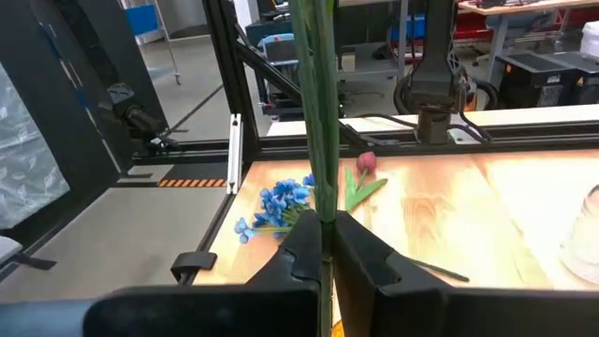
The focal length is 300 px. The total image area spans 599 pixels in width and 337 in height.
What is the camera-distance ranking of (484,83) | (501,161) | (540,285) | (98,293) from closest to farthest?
(540,285) → (501,161) → (98,293) → (484,83)

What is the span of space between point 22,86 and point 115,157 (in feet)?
2.428

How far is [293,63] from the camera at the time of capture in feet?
7.992

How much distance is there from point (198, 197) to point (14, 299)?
0.995m

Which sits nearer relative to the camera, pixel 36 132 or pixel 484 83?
pixel 36 132

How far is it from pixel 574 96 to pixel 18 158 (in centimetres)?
315.9

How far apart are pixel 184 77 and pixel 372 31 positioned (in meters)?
2.732

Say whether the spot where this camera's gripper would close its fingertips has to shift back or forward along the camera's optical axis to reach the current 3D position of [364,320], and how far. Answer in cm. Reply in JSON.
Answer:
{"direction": "back", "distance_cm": 4.3}

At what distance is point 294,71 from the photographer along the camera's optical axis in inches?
100.39

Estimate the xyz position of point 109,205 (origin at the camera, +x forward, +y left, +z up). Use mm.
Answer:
(2028, 1296, -239)

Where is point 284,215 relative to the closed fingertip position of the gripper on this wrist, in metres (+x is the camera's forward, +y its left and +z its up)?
(0.318, 0.034, -0.046)

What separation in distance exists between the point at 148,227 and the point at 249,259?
160.7 centimetres

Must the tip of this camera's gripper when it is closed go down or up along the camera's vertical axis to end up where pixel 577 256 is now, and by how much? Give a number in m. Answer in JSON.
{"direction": "down", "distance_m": 0.074}

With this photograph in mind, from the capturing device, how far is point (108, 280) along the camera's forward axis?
147.4 centimetres

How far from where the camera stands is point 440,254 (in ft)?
1.239

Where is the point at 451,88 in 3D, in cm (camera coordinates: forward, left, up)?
(48.7, -24.4, 13.2)

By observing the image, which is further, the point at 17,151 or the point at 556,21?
the point at 556,21

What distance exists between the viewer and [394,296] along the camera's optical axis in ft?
0.174

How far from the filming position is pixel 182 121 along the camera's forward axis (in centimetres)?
309.8

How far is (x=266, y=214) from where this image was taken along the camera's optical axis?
1.461 feet

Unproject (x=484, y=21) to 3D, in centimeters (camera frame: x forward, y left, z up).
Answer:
(308.6, -189.1, 152.5)

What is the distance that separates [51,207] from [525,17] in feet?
12.934

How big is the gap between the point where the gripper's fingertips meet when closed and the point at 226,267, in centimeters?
33.4

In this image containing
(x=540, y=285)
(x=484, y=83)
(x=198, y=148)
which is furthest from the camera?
(x=484, y=83)

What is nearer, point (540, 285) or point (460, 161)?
point (540, 285)

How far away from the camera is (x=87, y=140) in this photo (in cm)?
209.3

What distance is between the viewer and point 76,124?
202.1 cm
